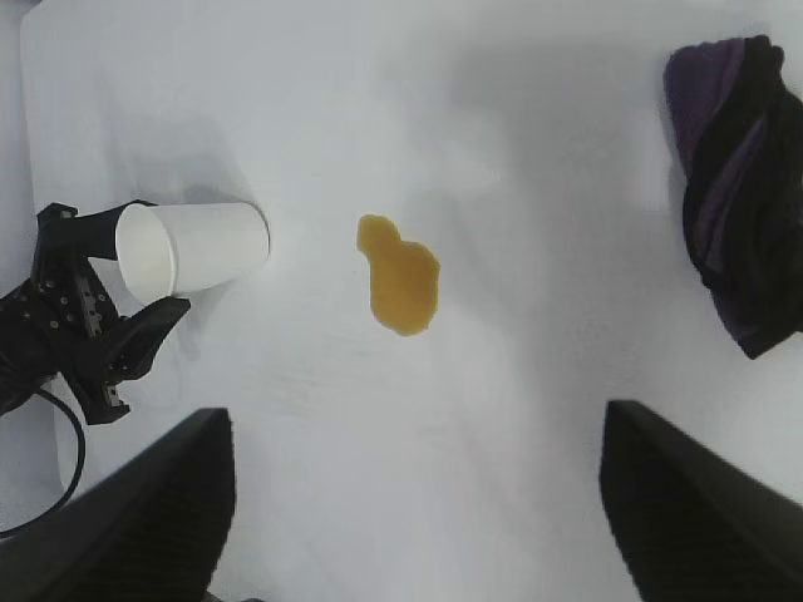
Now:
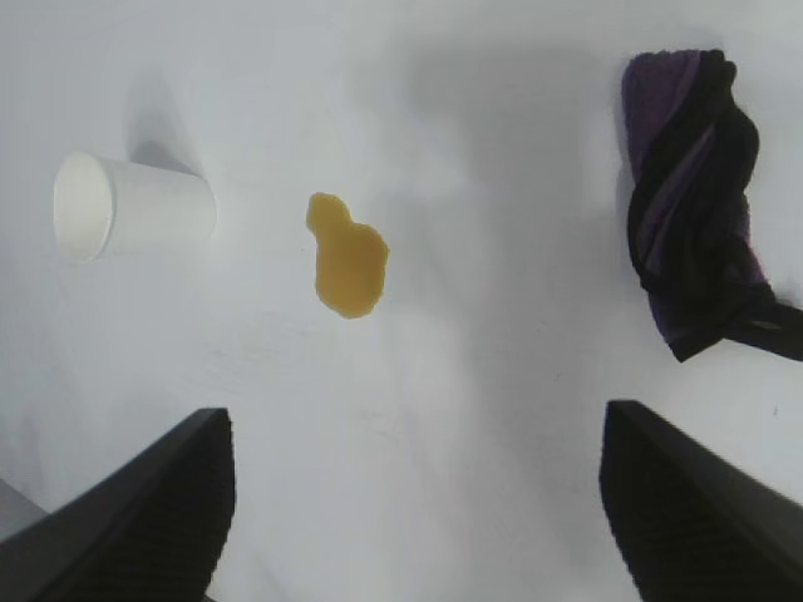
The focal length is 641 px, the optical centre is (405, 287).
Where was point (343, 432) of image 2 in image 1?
[408, 449]
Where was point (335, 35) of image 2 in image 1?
[371, 60]
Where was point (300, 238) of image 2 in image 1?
[352, 261]
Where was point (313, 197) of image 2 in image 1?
[362, 220]
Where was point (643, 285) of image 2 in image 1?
[704, 282]
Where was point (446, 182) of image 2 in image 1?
[491, 194]
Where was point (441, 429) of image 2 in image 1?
[506, 442]
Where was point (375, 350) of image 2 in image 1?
[434, 366]
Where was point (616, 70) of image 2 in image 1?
[658, 65]
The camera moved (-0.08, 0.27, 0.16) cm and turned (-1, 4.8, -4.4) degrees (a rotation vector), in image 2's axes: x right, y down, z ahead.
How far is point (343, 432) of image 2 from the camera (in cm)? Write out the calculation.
Same point in image 1: (408, 449)
Lens distortion: small
Without the rotation = (408, 449) rotated by (1, -4.8, 4.4) degrees = (342, 435)
Parallax in y = 435 − 432 = 3 px, too small to triangulate
Depth ≈ 37.6 cm
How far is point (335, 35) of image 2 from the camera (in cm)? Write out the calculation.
Same point in image 1: (371, 60)
Lens distortion: small
Without the rotation = (371, 60) rotated by (1, -4.8, 4.4) degrees = (335, 42)
Parallax in y = 42 − 35 = 7 px, too small to triangulate
Depth ≈ 37.2 cm
